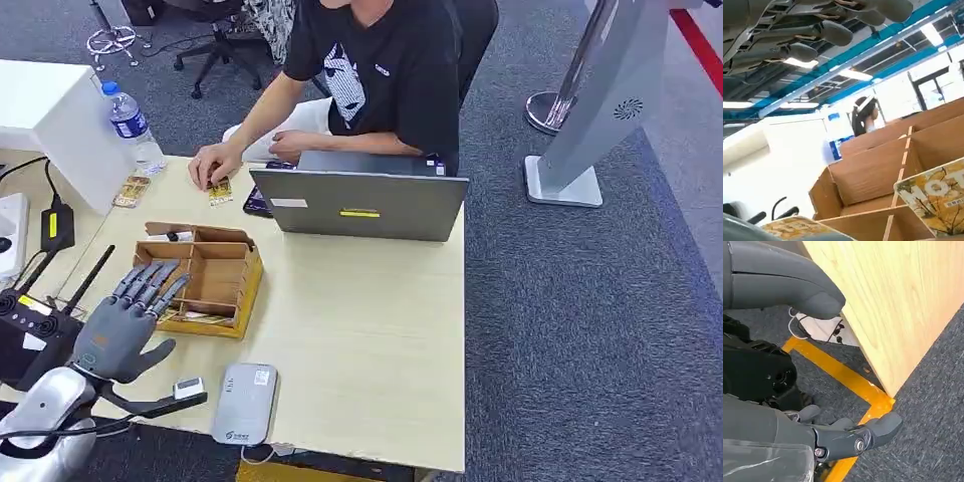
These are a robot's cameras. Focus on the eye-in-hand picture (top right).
Operator: distance from camera to point [907, 215]?
(1) 22.7 centimeters (2) 15.4 centimeters
Robot: (2)
Operator: How far off is point [870, 233] from whoever took this picture?
(1) 10.3 centimeters (2) 17.0 centimeters
Robot: (2)
Operator: In this picture, how far from the camera is point [856, 223]?
(1) 8.0 centimeters (2) 17.5 centimeters (3) 11.8 centimeters (4) 25.8 centimeters
Robot: (2)
Operator: Is point [870, 215] at less than 40 centimeters from the camera?
(1) No (2) Yes
Robot: (2)
Operator: How far apart are point [870, 215] and point [963, 235] in real space, point to point?
(1) 3.0 centimeters (2) 6.4 centimeters
Robot: (2)
Operator: Tell me how far into the scene point [917, 130] sits, measured from the camera.
(1) 26.9 centimeters (2) 74.6 centimeters (3) 53.1 centimeters (4) 37.8 centimeters
Robot: (1)
Operator: distance camera point [963, 235]
(1) 18.7 centimeters (2) 11.8 centimeters
Robot: (2)
Operator: Please compute the straight-line distance between point [870, 233] and point [907, 215].
(1) 3.2 centimeters (2) 7.0 centimeters (3) 15.4 centimeters
Robot: (1)
